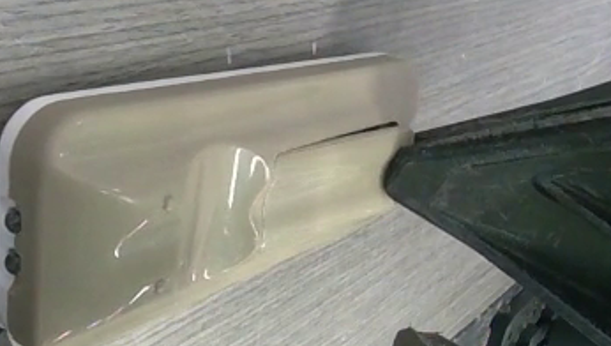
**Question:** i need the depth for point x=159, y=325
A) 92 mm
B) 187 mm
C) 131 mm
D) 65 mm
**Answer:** B

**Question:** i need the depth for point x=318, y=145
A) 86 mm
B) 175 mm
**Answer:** B

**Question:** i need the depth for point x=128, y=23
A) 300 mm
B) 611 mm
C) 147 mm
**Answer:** C

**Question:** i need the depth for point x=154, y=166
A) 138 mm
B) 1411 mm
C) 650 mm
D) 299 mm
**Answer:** A

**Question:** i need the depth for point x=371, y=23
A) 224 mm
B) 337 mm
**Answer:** A

